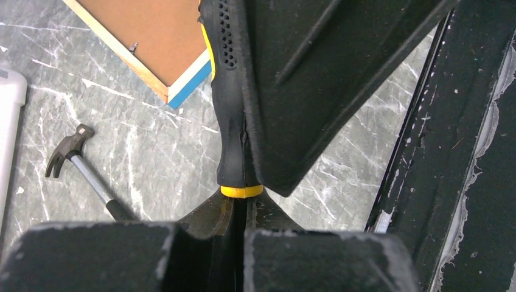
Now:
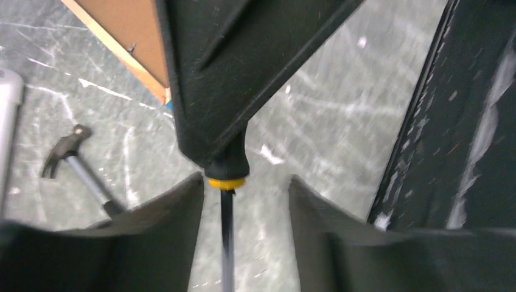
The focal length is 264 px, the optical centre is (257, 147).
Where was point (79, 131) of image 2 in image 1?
[82, 130]
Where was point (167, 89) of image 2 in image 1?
[169, 88]
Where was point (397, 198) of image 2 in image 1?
[399, 194]
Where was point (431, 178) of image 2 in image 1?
[434, 174]
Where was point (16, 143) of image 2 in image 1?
[21, 144]
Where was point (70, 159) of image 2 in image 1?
[73, 158]
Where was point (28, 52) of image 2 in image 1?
[31, 53]
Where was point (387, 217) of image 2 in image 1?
[390, 213]
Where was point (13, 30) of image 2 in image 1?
[17, 31]
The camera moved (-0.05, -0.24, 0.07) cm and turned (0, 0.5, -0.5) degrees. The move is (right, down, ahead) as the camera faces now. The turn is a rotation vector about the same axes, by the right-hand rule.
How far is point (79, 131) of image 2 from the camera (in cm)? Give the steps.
Same point in image 1: (82, 130)
Lens distortion: small
Without the rotation = (82, 130) rotated by (0, -0.5, 0.5) degrees = (79, 128)
Parallax in y = 128 - 131 = -3 px, too small to triangulate
Depth ≈ 34.4 cm
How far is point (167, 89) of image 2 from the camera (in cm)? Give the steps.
Same point in image 1: (169, 88)
Lens distortion: small
Without the rotation = (169, 88) rotated by (0, -0.5, 0.5) degrees = (167, 87)
Parallax in y = 87 - 89 = -2 px, too small to triangulate
Depth ≈ 32.7 cm
